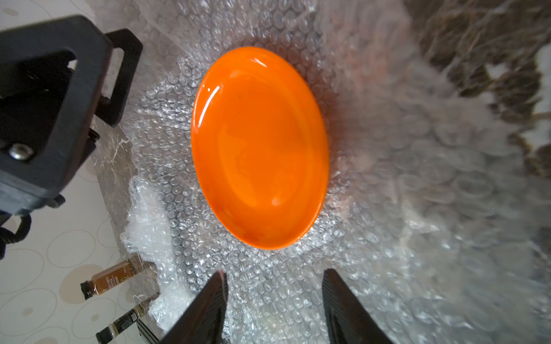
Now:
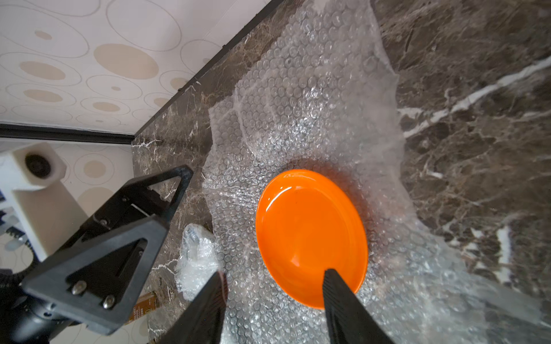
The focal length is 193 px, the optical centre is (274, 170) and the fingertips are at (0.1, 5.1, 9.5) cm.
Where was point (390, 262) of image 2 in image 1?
[360, 162]
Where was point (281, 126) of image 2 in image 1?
out of view
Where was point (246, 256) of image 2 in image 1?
[186, 192]
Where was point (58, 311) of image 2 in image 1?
out of view
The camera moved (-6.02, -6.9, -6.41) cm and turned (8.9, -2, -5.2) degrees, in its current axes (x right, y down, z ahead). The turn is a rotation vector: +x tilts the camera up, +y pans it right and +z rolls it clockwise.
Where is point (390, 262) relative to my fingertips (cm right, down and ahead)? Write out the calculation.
Same point in image 1: (360, 162)
Lens distortion: small, but non-square pixels can throw off triangulation
Estimated depth ≈ 18.9 cm
Right of the camera ≈ 11.4 cm
Down from the camera ≈ 8.4 cm
From the fingertips = (right, down, depth) - fingertips = (11.4, 8.4, 18.9) - (0.1, 5.1, 9.5) = (11.3, 3.3, 9.4) cm
Is that point where the fingertips would close? no
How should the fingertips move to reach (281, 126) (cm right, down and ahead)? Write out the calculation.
Same point in image 1: out of view, so can't triangulate
Estimated depth ≈ 26.8 cm
Right of the camera ≈ 1.1 cm
Down from the camera ≈ -5.7 cm
From the fingertips = (right, down, depth) - fingertips = (1.1, -5.7, 26.8) - (0.1, 5.1, 9.5) = (1.0, -10.8, 17.3) cm
Is that point where the fingertips would close? no
